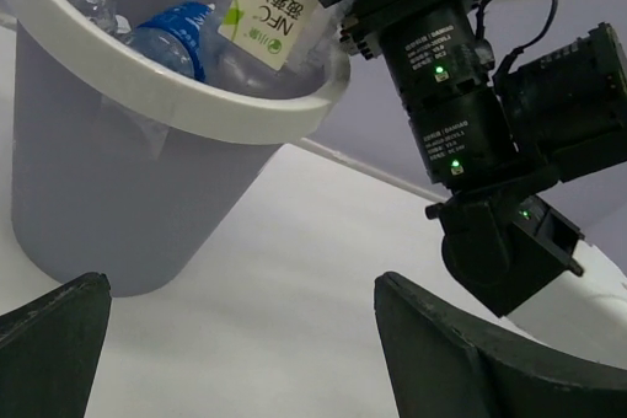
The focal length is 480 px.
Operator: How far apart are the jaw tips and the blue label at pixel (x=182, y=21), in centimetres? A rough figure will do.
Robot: 28
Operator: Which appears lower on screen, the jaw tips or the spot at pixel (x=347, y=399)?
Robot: the spot at pixel (x=347, y=399)
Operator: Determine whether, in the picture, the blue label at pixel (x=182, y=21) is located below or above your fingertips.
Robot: above
